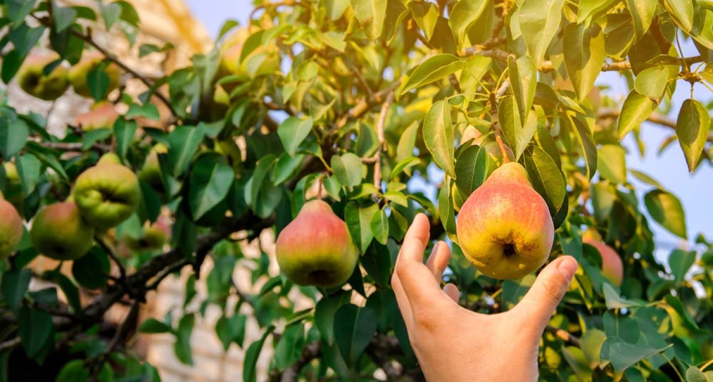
How wide is the ripe pear located at (505, 225), so I know how far to open the claw?
About 71 mm, judging by the image.

the leaf located at (583, 56), width
It measures about 32 mm.

At what distance from the camera does the ripe pear located at (505, 225) appear?
872 mm, roughly.

